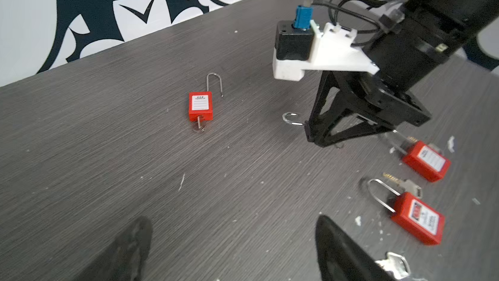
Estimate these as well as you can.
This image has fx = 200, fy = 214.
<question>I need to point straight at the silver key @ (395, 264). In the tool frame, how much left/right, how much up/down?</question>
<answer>right by 0.198 m, down by 0.171 m</answer>
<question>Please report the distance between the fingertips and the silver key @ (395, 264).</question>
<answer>0.272 m</answer>
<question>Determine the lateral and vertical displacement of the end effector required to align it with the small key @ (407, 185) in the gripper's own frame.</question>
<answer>right by 0.263 m, down by 0.132 m</answer>
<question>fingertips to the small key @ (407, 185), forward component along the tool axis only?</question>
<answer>0.155 m</answer>
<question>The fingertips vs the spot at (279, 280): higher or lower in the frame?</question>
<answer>higher</answer>
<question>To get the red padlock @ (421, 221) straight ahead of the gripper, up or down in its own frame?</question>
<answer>down</answer>
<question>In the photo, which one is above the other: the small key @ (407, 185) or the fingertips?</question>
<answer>the small key @ (407, 185)</answer>
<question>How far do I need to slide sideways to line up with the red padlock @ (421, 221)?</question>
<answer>right by 0.240 m</answer>
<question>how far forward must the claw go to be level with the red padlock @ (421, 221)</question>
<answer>0.103 m</answer>
